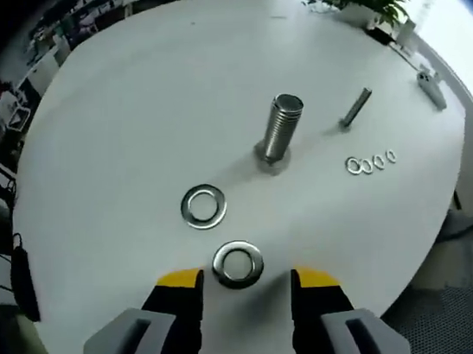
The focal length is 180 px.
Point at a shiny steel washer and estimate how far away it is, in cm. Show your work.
Position in the image: (201, 224)
Opposite edges: (181, 206), (226, 206)
Size in the image = 226 − 181 = 45 px
Actual size ≈ 3.6 cm
Distance = focal length × actual size / size in the image = 180 × 3.6 / 45 = 14.4 cm
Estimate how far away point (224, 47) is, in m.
0.227
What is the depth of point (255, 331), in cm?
10.9
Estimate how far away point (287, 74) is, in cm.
20.4
